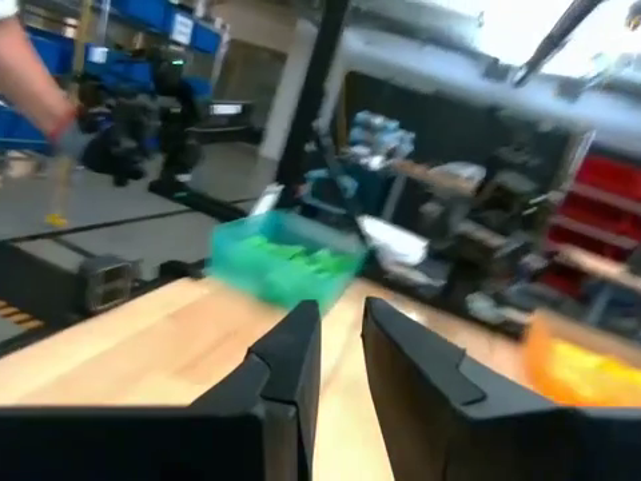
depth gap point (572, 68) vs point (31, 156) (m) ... 0.93
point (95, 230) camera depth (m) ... 2.69
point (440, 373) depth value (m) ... 0.07
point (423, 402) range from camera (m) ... 0.07
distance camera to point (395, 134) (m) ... 2.86
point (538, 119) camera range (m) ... 4.37
